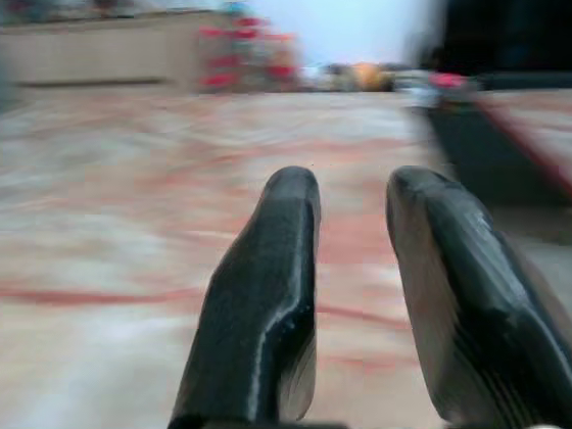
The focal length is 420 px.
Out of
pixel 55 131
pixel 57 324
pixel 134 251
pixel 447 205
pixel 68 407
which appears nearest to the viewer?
pixel 447 205

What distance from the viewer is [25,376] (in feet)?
0.710

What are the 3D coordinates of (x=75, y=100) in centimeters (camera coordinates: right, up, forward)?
(-45.9, 24.8, 91.9)

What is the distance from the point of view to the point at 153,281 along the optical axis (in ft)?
0.930

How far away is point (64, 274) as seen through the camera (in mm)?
299

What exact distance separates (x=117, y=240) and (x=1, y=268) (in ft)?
0.263

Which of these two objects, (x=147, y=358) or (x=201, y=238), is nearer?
(x=147, y=358)

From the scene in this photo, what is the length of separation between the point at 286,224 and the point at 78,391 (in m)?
0.189

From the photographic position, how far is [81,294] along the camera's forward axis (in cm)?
27.5

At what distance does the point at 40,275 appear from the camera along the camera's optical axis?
0.299 metres

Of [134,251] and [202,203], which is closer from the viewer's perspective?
[134,251]

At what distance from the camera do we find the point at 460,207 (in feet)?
0.223

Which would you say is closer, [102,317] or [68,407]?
[68,407]

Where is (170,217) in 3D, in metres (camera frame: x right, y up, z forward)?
(-0.102, -0.003, 0.371)

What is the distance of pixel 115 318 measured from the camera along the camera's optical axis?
0.252 m

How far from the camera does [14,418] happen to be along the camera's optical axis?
19.4 cm

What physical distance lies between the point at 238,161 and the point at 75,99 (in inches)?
24.55

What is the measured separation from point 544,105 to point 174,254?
2.609 ft

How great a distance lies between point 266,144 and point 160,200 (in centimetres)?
18.5

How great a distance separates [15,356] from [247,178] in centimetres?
26.1

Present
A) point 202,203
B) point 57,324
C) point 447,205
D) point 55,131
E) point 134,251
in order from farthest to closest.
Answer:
point 55,131, point 202,203, point 134,251, point 57,324, point 447,205

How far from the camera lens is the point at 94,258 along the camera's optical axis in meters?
0.314

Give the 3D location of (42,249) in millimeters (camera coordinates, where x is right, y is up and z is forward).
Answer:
(-190, -28, 331)
